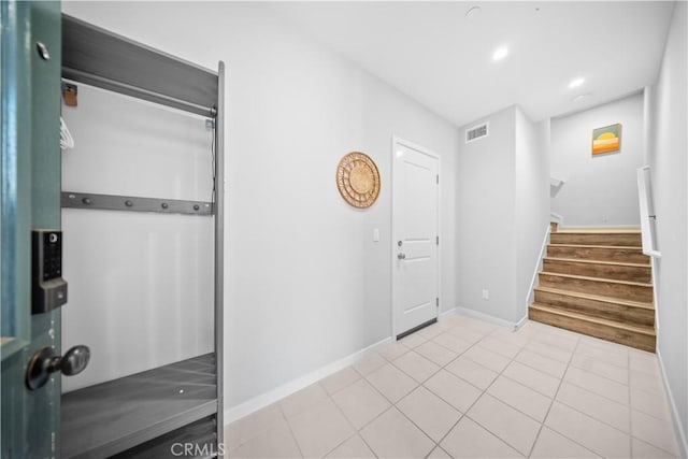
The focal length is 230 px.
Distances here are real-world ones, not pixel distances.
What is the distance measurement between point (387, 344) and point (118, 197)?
2.38 m

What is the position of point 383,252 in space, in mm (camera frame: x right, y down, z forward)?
(395, 227, 2295)

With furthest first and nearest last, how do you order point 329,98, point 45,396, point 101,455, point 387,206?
point 387,206 → point 329,98 → point 101,455 → point 45,396

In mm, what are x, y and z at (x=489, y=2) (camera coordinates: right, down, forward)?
(988, -1538, 1546)

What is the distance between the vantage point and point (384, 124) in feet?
7.64

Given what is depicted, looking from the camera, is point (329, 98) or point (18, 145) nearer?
point (18, 145)

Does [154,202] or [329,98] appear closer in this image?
[154,202]

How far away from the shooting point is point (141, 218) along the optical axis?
1194mm

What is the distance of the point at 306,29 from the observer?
1.75 metres

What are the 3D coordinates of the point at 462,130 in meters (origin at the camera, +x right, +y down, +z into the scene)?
(1.73, -1.44, 3.31)

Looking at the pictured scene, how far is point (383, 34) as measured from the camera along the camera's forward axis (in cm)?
180

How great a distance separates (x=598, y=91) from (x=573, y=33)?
123cm

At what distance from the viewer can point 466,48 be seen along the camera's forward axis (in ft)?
6.31

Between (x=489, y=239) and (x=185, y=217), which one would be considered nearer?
(x=185, y=217)

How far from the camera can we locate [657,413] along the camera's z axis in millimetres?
1488

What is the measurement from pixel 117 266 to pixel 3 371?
860 mm

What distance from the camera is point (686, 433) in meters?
1.19

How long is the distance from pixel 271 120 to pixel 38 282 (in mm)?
1400

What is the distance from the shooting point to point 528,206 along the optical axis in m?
3.06

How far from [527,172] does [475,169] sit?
62cm

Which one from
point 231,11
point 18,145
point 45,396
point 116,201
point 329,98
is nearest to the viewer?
point 18,145

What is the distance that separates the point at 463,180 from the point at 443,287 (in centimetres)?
156

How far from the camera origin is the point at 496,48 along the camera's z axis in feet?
6.31
